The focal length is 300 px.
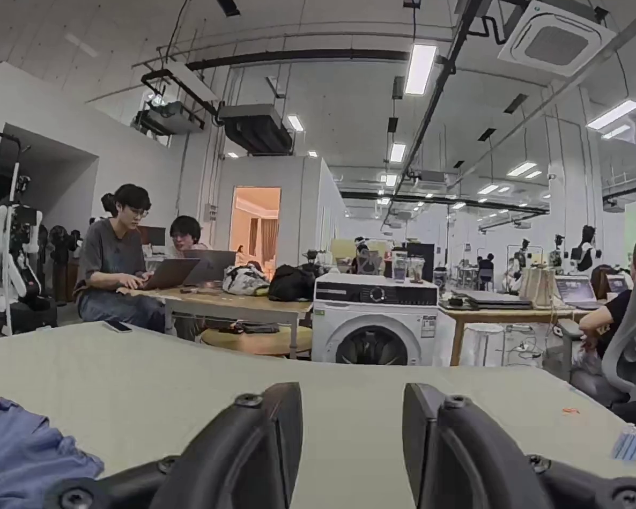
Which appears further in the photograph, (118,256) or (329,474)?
(118,256)

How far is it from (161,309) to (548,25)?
12.870 ft

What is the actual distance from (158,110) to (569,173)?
830.0 centimetres

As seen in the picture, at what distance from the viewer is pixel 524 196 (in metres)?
7.147

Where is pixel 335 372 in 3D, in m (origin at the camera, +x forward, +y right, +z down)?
(1.005, 0.055, 0.408)

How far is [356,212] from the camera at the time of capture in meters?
8.281

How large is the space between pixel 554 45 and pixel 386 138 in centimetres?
636.9

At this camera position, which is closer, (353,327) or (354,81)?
(353,327)

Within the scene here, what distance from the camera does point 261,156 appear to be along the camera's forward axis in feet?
21.399

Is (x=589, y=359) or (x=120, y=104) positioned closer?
(x=589, y=359)

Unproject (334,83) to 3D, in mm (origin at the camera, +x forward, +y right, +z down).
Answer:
(6574, 325, -4096)

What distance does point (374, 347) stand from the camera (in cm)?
140.9

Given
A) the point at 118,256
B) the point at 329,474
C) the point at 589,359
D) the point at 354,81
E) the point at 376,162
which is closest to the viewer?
the point at 329,474

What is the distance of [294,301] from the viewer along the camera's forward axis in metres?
1.427

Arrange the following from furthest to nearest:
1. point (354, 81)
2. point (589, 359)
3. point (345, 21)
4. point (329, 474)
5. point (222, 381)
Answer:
1. point (354, 81)
2. point (345, 21)
3. point (589, 359)
4. point (222, 381)
5. point (329, 474)

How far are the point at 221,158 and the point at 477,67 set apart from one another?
5968mm

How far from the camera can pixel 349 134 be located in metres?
8.359

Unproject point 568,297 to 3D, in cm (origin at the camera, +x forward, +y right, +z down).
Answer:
(139.0, 147.8, 26.0)

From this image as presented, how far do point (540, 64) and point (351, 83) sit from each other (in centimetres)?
493.5

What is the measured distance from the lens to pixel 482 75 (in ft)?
17.264

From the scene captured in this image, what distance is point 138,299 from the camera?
1566 millimetres

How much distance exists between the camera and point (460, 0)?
3.333 meters

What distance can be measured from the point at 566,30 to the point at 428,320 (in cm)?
306.1
